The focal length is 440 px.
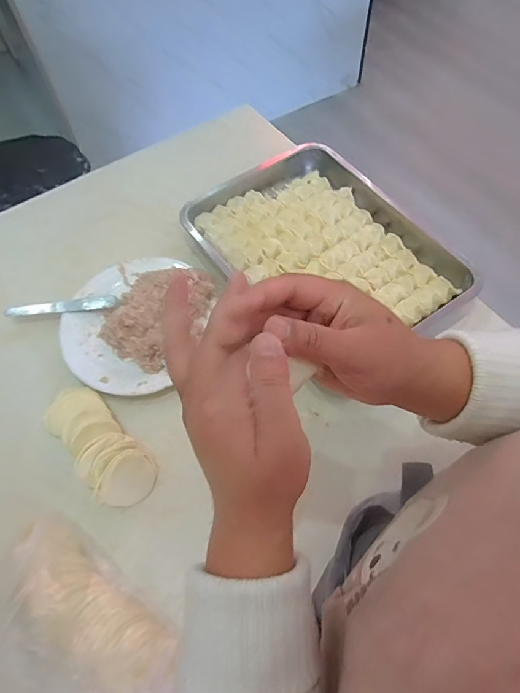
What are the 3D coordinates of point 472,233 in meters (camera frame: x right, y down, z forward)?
(0.847, -0.450, 1.704)

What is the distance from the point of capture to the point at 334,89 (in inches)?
82.80

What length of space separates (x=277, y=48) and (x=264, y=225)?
1.497 meters

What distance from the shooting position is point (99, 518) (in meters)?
0.525

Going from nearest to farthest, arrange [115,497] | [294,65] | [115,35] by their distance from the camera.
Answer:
1. [115,497]
2. [115,35]
3. [294,65]

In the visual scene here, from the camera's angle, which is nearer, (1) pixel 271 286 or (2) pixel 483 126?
(1) pixel 271 286

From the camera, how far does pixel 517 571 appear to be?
0.645 ft

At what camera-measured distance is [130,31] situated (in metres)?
1.477

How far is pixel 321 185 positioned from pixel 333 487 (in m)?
0.489

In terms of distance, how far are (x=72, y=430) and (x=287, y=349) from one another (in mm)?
391

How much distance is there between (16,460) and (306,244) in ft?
1.632

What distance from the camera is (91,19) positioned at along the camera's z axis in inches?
54.67

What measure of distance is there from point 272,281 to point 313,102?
213.8cm

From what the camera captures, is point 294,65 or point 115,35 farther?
point 294,65

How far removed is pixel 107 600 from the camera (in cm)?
44.9

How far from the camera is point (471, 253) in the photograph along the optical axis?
67.56 inches

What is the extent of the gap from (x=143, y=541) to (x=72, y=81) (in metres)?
1.588

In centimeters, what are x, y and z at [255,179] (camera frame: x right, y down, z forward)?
(-0.6, -28.7, 74.9)

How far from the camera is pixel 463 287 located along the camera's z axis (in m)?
0.623

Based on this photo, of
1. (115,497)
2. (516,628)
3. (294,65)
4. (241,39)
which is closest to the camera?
(516,628)

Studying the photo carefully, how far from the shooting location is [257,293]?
0.786 ft

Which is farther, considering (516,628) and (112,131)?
(112,131)

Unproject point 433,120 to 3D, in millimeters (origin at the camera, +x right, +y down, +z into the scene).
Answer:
(811, -1052, 1997)
